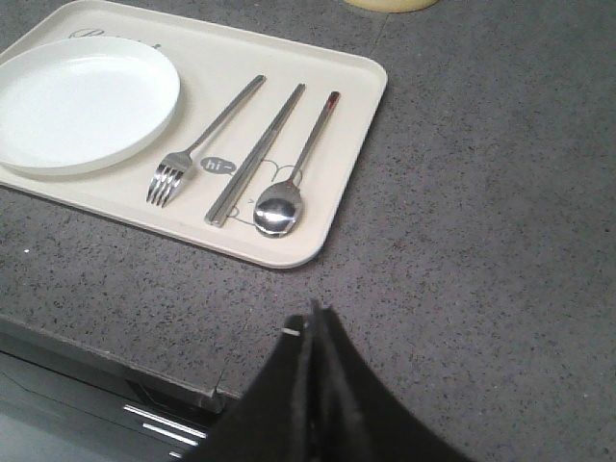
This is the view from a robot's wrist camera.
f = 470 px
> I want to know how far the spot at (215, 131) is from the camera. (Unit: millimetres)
about 434 millimetres
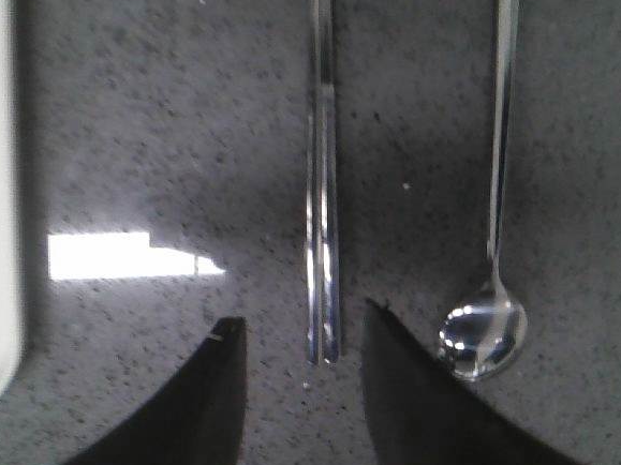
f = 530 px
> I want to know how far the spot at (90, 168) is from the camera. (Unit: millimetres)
about 199 millimetres
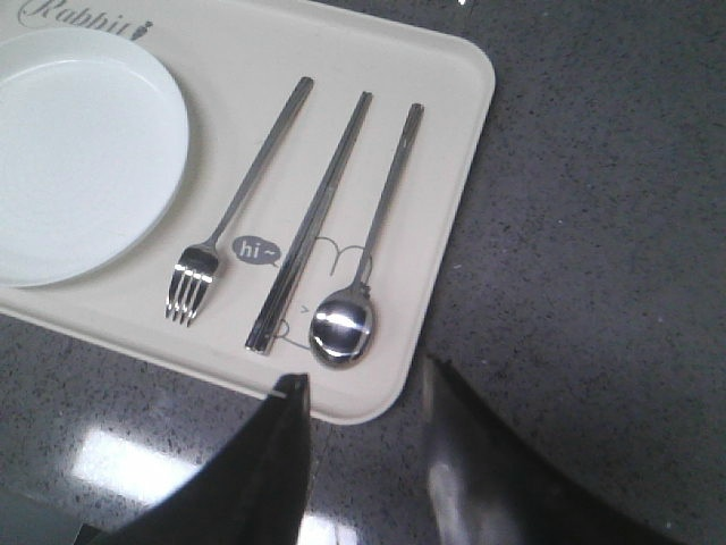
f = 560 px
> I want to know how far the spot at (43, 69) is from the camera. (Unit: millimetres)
about 388 millimetres
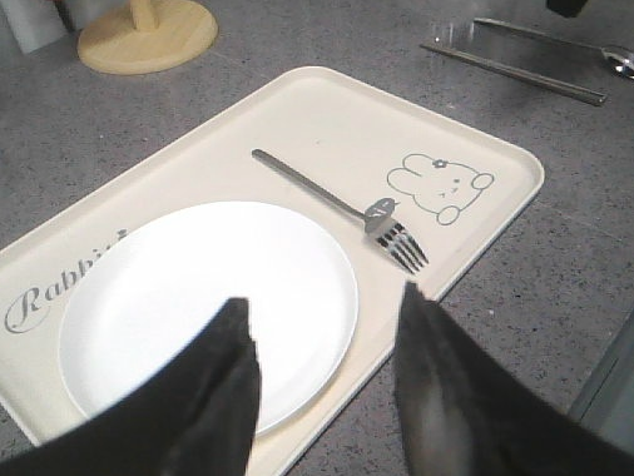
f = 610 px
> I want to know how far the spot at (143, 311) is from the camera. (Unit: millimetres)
about 407 millimetres
